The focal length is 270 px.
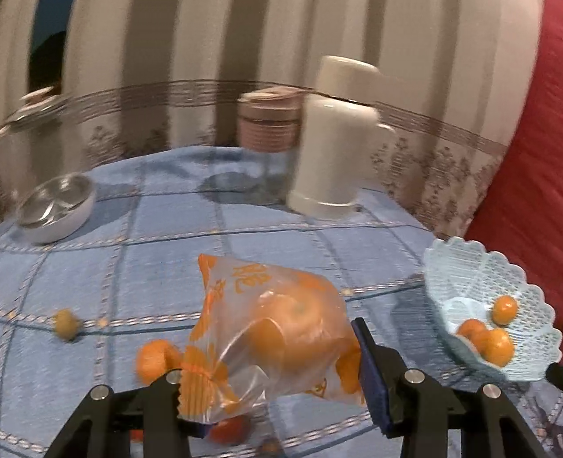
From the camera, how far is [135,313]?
220 mm

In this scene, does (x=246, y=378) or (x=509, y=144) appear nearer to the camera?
(x=246, y=378)

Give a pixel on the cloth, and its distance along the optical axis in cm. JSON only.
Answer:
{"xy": [166, 264], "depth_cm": 27.9}

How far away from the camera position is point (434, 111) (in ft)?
2.072

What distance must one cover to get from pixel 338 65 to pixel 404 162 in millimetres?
381

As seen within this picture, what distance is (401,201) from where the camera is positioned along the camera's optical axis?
80.4 cm

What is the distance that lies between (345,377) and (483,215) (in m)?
1.168

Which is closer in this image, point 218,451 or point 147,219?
point 218,451

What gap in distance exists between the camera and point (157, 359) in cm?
15.8

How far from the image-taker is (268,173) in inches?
17.22

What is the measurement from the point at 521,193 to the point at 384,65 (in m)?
0.762

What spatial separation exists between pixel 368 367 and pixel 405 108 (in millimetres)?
646

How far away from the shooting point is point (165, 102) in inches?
18.39

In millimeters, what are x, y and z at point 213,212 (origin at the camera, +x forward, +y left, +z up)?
(385, 98, 24)

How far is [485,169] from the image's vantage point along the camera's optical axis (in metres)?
0.783

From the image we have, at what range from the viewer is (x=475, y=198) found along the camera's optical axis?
853mm

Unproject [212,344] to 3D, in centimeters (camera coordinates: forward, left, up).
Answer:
(8.9, 2.5, -4.1)

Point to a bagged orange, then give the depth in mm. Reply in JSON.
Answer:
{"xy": [294, 334], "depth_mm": 91}

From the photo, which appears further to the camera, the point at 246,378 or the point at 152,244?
the point at 152,244
